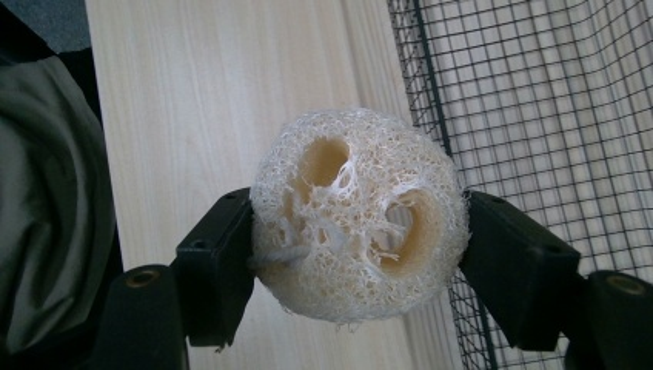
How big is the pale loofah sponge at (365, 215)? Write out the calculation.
Actual span ≈ 5.6 cm
Opposite edges: (254, 215), (465, 215)
Span in the image = 465 - 254 = 211 px
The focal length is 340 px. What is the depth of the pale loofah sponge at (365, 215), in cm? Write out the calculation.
Distance = focal length × actual span / span in the image = 340 × 5.6 / 211 = 9.0 cm
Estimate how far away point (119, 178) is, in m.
0.268
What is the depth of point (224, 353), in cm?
25.3
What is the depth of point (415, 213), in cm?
8.7
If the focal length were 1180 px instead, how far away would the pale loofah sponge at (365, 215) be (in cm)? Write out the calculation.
Distance = focal length × actual span / span in the image = 1180 × 5.6 / 211 = 31.3 cm
